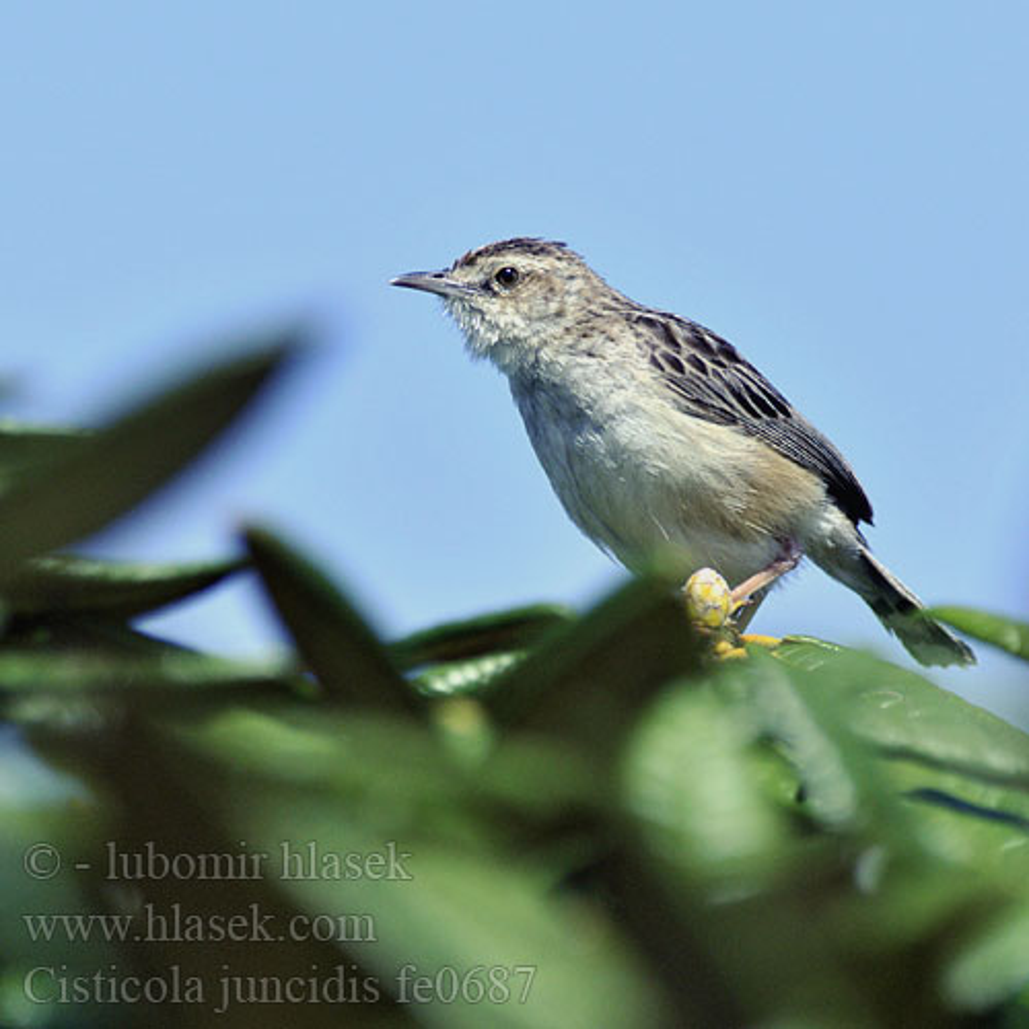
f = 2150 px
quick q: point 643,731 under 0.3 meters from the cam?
yes
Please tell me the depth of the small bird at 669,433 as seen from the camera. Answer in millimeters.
around 306 millimeters
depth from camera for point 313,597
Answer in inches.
around 5.0 inches
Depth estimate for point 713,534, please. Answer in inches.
around 12.2 inches
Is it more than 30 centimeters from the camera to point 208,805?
no
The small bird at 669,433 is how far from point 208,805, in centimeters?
around 18.9 centimeters
